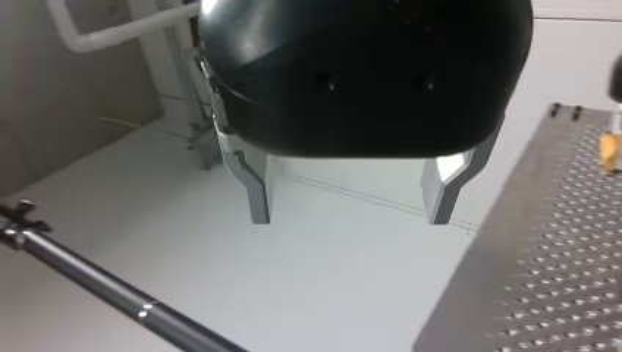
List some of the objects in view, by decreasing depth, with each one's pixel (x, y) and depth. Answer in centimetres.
- white pipe: [104, 38], 149.7 cm
- black metal rod: [176, 329], 43.8 cm
- perforated metal plate: [543, 272], 41.6 cm

